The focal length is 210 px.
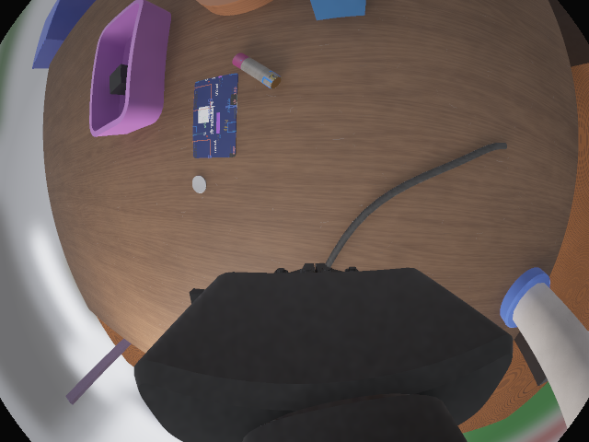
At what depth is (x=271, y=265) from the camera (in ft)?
0.744

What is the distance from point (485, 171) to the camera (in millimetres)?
141

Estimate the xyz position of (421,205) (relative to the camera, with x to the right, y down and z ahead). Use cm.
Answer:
(11.5, -1.4, 16.9)

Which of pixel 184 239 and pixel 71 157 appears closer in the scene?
pixel 184 239

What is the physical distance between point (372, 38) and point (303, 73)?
7.3 centimetres

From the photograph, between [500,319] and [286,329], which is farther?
[500,319]

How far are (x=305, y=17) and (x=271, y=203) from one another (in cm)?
18.7

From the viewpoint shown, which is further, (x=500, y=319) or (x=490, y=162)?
(x=500, y=319)

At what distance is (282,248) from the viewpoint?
21.6cm

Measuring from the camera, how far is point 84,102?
22.8 cm

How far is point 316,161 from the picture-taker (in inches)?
7.11

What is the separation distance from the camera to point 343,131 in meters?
0.166

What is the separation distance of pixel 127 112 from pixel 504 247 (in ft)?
1.411

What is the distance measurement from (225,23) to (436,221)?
29.5 cm

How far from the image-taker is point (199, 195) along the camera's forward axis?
22.1 cm

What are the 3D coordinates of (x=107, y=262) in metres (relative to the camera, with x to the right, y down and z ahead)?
(-0.421, 0.094, 0.344)

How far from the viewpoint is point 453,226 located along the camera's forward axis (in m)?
0.166

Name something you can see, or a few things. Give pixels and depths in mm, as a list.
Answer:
- coin (199, 184): 214 mm
- card (215, 117): 186 mm
- block (119, 80): 161 mm
- bin (139, 72): 146 mm
- battery (257, 70): 151 mm
